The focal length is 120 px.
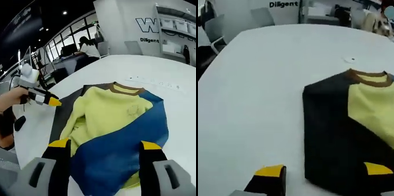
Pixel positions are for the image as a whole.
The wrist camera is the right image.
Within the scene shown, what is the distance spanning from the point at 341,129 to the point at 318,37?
466mm

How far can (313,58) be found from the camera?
329 millimetres

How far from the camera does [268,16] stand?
1500 millimetres

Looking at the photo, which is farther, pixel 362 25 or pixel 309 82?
pixel 362 25

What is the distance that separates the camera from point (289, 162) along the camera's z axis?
136 millimetres

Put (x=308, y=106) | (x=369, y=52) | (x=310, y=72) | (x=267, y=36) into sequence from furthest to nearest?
(x=267, y=36) > (x=369, y=52) > (x=310, y=72) > (x=308, y=106)

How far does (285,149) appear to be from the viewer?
0.149 m

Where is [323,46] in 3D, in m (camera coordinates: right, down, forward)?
(0.089, -0.189, 0.408)

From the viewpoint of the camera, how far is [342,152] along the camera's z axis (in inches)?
4.96

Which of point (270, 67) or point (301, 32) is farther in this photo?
point (301, 32)

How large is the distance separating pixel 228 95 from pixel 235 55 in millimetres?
224

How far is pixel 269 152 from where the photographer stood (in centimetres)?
14.6

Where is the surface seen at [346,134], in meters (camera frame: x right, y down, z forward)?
(0.063, 0.046, 0.141)

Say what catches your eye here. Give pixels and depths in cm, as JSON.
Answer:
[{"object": "smooth white table", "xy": [250, 105], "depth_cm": 20.8}, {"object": "ribbed brown collar", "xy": [369, 77], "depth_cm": 25.6}]

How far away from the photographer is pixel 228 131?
17.2cm

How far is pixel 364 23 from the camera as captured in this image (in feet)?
3.798

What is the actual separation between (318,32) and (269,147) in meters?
0.589

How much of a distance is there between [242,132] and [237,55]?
31.9cm
